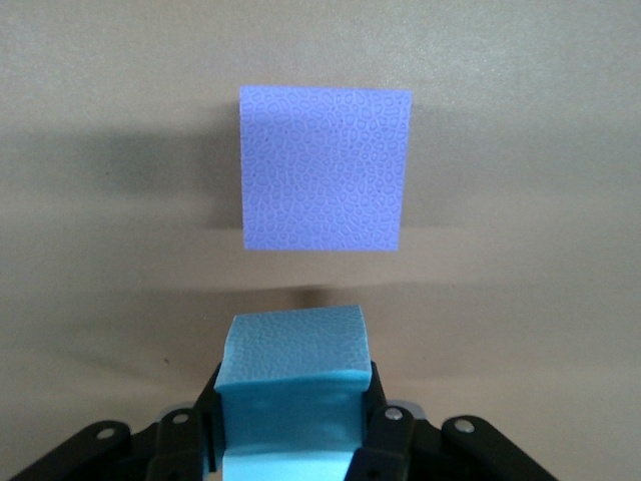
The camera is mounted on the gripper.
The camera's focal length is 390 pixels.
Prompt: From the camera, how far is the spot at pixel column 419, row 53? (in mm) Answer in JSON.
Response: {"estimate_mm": 183}

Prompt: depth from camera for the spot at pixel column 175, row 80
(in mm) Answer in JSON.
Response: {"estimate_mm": 181}

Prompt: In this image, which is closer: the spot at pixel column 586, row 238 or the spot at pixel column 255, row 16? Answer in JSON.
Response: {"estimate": "spot at pixel column 255, row 16"}

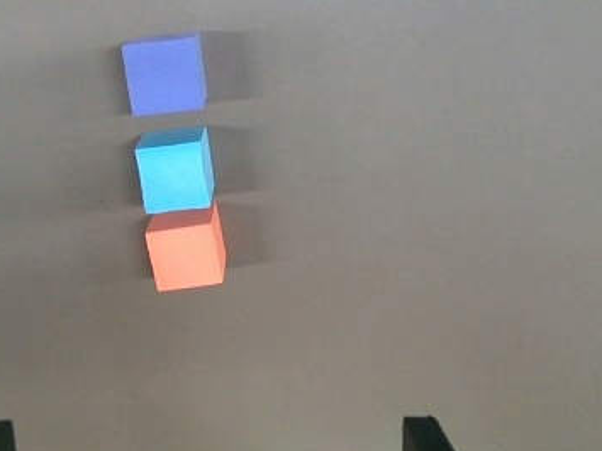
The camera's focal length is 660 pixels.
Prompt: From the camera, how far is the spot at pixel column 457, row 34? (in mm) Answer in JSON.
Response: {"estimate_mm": 594}

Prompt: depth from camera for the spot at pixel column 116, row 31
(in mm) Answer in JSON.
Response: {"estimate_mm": 573}

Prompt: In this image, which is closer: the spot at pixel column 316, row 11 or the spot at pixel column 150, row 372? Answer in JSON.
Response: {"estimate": "spot at pixel column 316, row 11"}

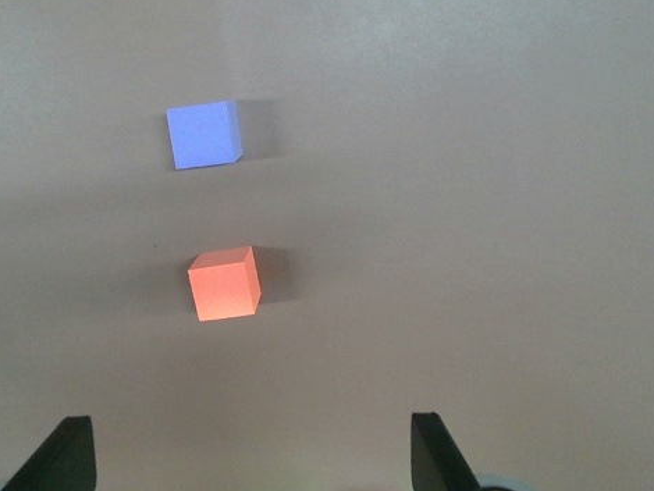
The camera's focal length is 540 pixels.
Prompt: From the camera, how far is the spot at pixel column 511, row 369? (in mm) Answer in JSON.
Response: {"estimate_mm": 662}

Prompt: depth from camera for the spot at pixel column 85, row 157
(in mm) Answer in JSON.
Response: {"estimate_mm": 584}

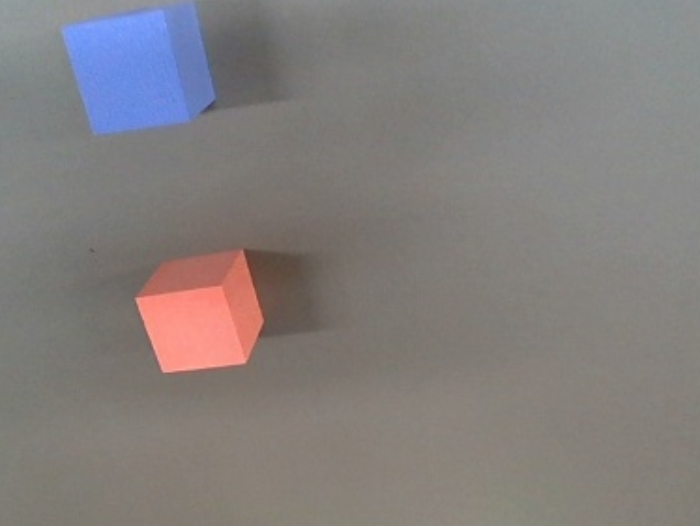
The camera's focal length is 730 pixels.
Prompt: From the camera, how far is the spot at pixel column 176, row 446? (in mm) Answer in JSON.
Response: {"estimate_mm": 602}

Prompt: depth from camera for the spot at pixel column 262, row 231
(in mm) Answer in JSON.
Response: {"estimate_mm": 511}

